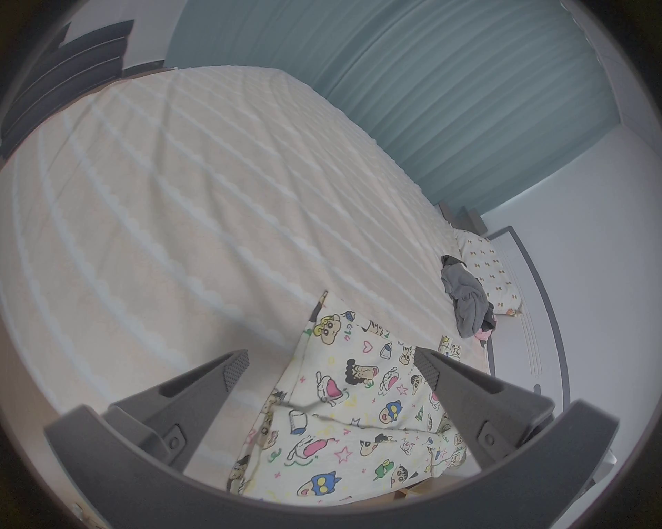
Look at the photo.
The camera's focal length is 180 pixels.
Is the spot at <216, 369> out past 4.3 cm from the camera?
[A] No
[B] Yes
B
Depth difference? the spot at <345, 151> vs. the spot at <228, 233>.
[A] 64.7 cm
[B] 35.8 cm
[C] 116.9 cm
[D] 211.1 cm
B
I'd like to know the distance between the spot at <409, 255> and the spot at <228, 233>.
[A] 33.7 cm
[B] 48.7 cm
B
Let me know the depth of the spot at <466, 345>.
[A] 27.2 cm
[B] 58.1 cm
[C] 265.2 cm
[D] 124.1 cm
B
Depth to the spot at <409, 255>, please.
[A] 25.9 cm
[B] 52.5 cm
B
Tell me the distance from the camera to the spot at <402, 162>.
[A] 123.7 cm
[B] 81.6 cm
A
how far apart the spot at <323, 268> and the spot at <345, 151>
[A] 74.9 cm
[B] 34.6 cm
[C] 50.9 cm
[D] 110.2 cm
C
